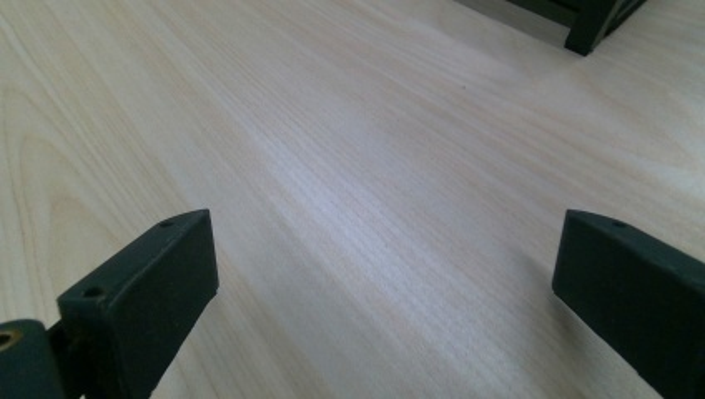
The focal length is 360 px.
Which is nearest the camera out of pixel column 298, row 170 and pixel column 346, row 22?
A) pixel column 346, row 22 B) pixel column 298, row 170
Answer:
B)
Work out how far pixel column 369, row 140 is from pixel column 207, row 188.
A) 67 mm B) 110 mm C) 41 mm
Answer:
A)
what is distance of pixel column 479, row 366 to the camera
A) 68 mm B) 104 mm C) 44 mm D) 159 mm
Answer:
B)
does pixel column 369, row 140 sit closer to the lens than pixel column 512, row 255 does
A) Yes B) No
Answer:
B)
